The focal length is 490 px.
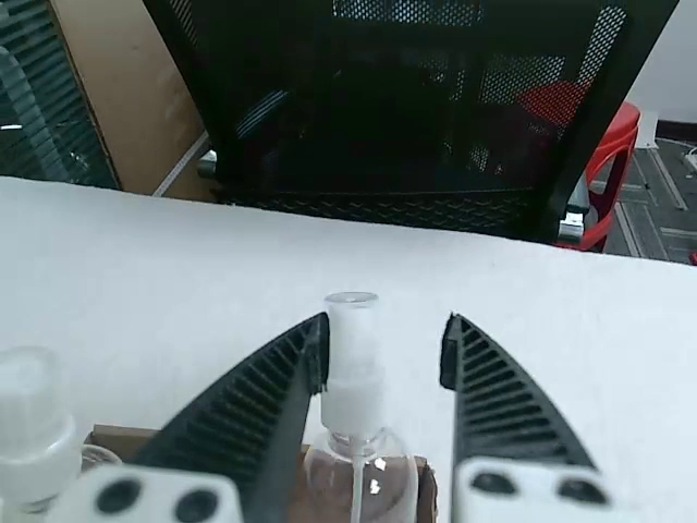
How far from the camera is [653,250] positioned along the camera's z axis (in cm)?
157.0

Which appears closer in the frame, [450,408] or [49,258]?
[450,408]

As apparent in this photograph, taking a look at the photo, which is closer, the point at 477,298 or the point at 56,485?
the point at 56,485

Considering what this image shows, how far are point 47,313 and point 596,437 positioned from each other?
0.368m

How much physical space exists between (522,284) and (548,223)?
27.8 centimetres

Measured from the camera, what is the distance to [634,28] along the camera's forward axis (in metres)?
0.414

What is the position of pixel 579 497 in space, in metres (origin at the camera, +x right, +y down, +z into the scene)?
(0.032, 0.034, 0.071)

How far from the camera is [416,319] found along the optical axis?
1.160 ft

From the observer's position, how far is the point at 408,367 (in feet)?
1.060

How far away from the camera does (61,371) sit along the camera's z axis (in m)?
0.312

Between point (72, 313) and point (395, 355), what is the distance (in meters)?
0.228

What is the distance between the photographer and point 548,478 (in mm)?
75

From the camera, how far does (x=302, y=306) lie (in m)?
0.359

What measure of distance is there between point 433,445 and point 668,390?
0.531ft

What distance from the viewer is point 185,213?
435mm

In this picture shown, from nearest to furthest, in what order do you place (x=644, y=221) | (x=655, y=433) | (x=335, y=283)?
(x=655, y=433)
(x=335, y=283)
(x=644, y=221)

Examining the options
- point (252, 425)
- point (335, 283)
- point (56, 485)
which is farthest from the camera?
point (335, 283)

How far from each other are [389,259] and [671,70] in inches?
85.23

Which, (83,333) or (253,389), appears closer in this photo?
(253,389)

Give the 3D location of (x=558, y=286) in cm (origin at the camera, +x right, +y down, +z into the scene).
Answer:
(15.7, 1.9, 38.4)

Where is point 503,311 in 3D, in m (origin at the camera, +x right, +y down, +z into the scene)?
(0.109, 0.036, 0.363)

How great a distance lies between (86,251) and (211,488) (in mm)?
376

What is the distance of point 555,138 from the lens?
552 mm
